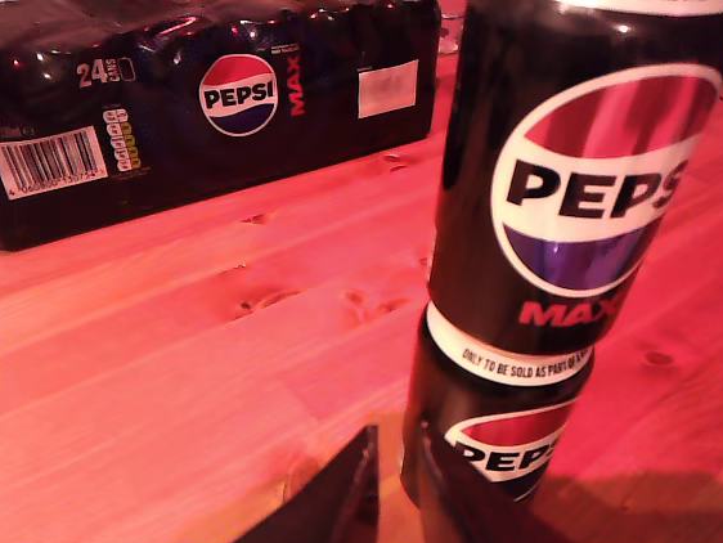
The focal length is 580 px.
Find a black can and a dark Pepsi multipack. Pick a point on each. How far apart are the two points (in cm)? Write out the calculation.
Black can: pixel (584, 97), depth ≈ 12.2 cm
Dark Pepsi multipack: pixel (107, 112), depth ≈ 37.0 cm
Offset across the image ≈ 22.9 cm
Depth offset = 37.0 - 12.2 = 24.8 cm
Total distance = √(offset across the image² + depth offset²) = √(22.9² + 24.8²) = 33.8 cm
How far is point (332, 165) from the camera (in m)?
0.497
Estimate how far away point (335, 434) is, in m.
0.296
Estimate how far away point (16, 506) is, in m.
0.258
